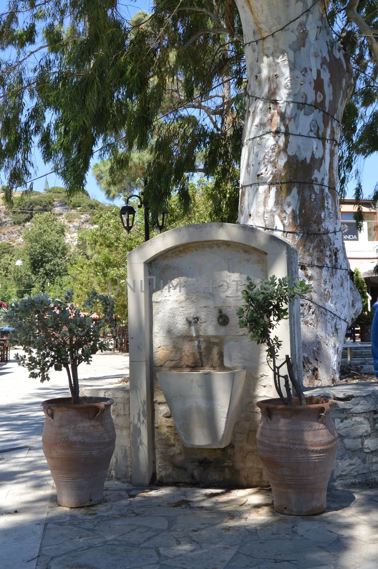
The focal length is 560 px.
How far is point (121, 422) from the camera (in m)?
4.582
